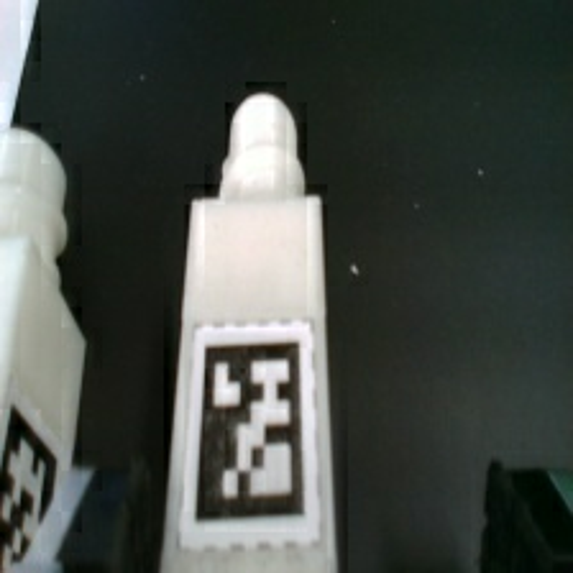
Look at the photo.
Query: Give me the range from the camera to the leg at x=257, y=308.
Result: Roughly 8.2cm
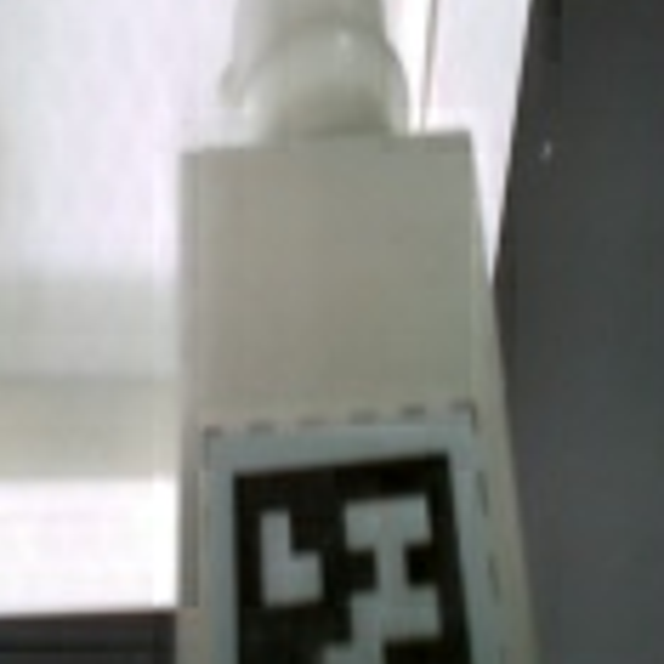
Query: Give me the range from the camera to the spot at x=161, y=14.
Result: Roughly 21.7cm
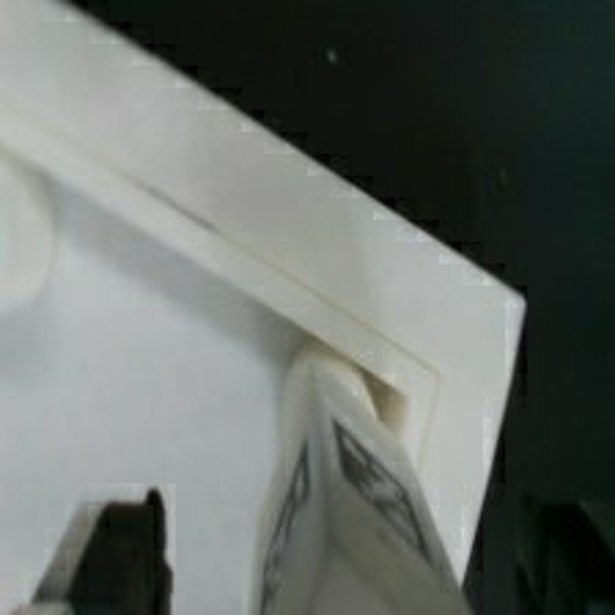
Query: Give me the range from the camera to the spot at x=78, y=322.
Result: Roughly 15.0cm
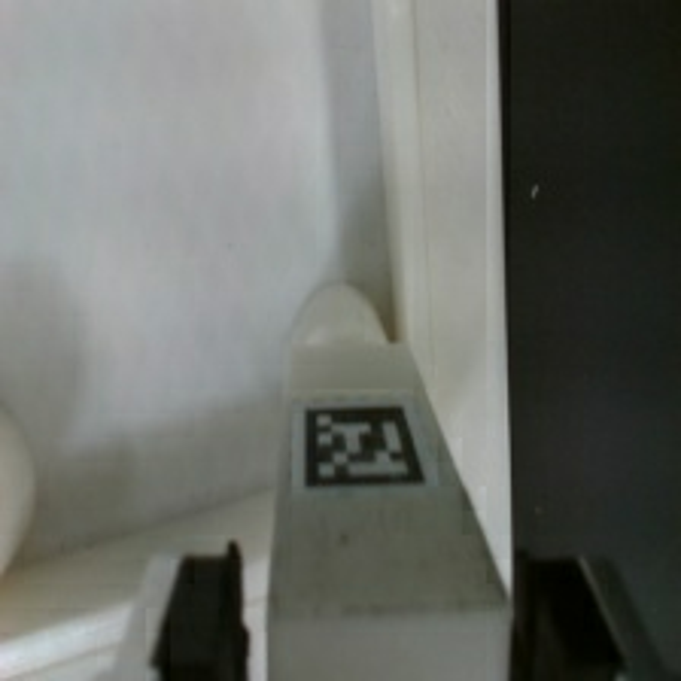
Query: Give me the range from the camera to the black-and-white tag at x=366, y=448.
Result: Roughly 8.9cm
